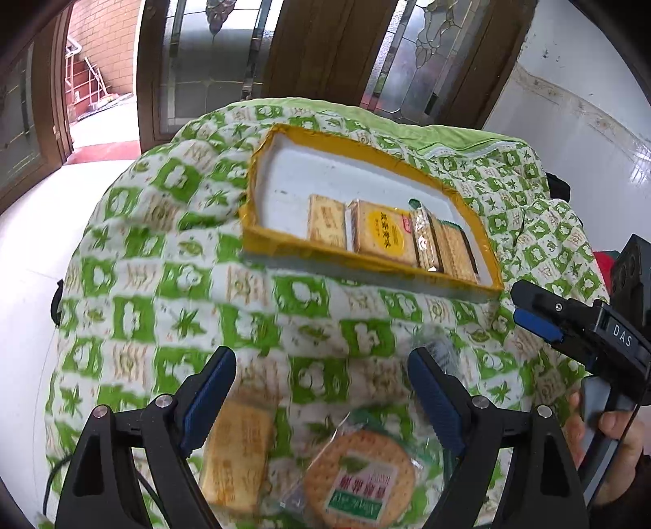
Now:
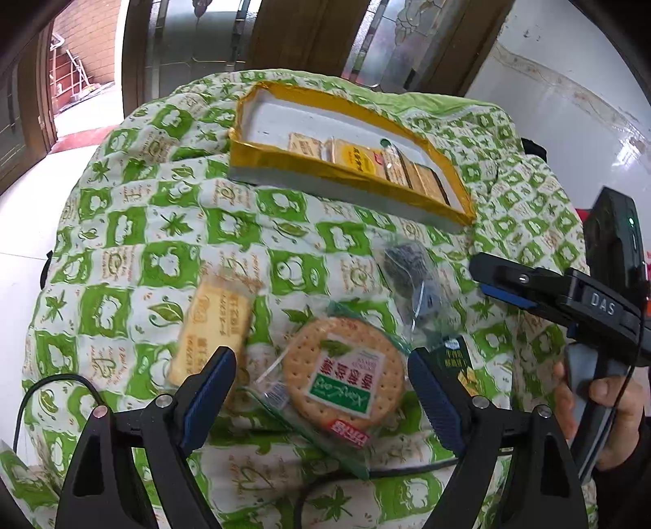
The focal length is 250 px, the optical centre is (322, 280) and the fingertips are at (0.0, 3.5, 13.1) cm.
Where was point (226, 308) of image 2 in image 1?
[248, 428]
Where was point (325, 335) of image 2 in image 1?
[344, 452]
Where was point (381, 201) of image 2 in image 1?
[408, 284]
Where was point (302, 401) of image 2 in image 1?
[321, 511]
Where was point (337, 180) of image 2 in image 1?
[363, 269]
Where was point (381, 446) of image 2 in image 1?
out of view
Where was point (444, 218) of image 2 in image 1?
[472, 292]
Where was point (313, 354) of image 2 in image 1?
[333, 470]
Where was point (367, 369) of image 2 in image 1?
[382, 482]
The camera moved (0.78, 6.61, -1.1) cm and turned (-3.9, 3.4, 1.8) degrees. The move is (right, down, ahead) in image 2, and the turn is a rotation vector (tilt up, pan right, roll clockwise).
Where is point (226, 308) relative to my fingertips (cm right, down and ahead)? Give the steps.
Same point in image 1: (248, 428)
Lens distortion: too large to triangulate
Estimated depth ≈ 14.3 cm
Right of the camera ≈ -5.8 cm
Down from the camera ≈ 1.7 cm
From the fingertips = (right, down, depth) - fingertips = (-5.8, 1.7, 14.3) - (0.0, 3.5, 13.1) = (-5.8, -1.8, 1.2) cm
If I closed now, would that point be between the fingertips? no
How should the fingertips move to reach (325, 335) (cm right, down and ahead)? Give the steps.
Same point in image 1: (344, 452)
Lens distortion: too large to triangulate
Estimated depth ≈ 14.9 cm
Right of the camera = (x - centre x) × depth / focal length = (325 - 322) × 14.9 / 250 = 0.2 cm
Down from the camera = (y - centre y) × depth / focal length = (335 - 280) × 14.9 / 250 = 3.3 cm
From the fingertips = (right, down, depth) - fingertips = (0.2, 3.3, 14.9) - (0.0, 3.5, 13.1) = (0.2, -0.2, 1.8) cm
If I closed now, would that point be between the fingertips? no
